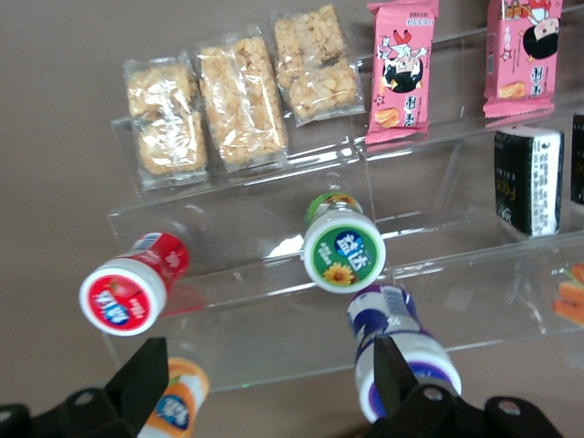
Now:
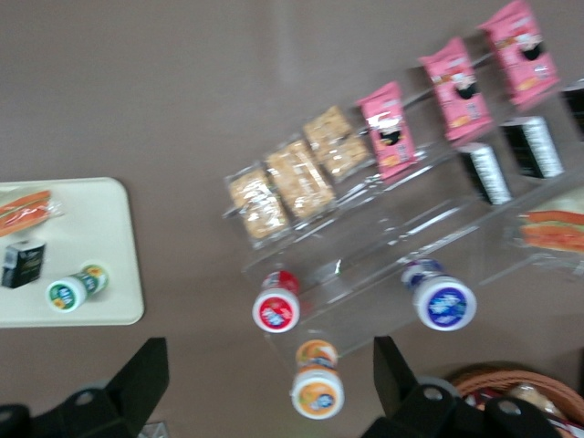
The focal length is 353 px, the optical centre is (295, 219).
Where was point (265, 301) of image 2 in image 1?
[106, 279]
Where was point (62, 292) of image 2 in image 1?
out of view
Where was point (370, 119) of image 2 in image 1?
[379, 37]
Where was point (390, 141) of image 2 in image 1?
[397, 86]
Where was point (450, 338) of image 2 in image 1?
hidden
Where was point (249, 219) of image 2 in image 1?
[145, 138]
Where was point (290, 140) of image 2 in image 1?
[248, 33]
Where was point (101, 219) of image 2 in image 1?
out of view
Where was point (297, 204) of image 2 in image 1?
[228, 140]
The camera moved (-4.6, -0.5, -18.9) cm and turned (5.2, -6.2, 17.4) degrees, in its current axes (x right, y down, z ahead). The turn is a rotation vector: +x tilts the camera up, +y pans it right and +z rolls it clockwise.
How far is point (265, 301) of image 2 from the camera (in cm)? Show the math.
Same point in image 1: (106, 279)
Lens distortion: small
Corrected for the turn = (106, 279) rotated by (-5.2, 6.2, -17.4) degrees = (178, 356)
Shift in x = 178 − 265 = -87 px
Pixels from centre = 178 − 295 = -117 px
Depth = (focal length × move right − pixels from centre × move ahead) ÷ shift = (353 × (-4.6) − (-117) × (-18.9)) ÷ (-87) = (-1623.8 − 2211.3) ÷ (-87) = -3835.1 ÷ (-87) = 44.1 cm
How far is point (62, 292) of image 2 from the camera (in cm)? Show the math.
Same point in image 1: out of view, so can't triangulate
Depth ≈ 54.1 cm
